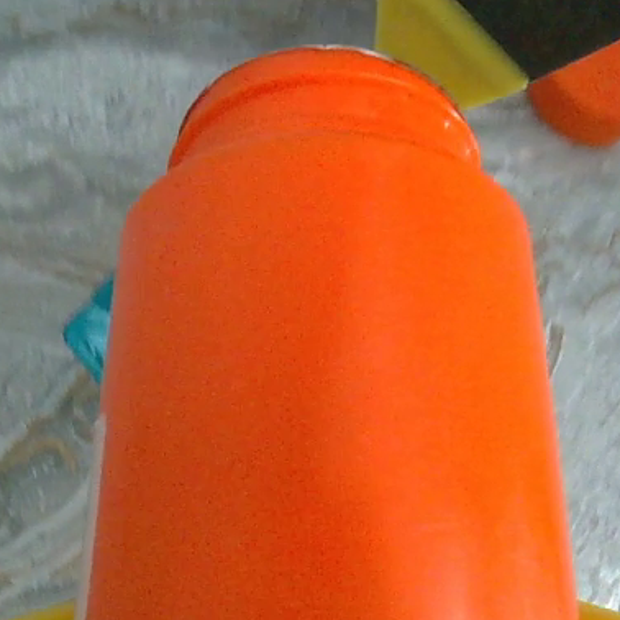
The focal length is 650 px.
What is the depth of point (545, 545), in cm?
6.3
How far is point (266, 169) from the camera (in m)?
0.065
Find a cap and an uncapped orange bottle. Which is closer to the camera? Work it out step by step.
Cap: pixel (592, 91), depth ≈ 26.1 cm
Uncapped orange bottle: pixel (327, 453), depth ≈ 5.6 cm
Depths: 5.6 < 26.1
Closer to the camera: uncapped orange bottle
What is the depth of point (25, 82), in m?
0.230
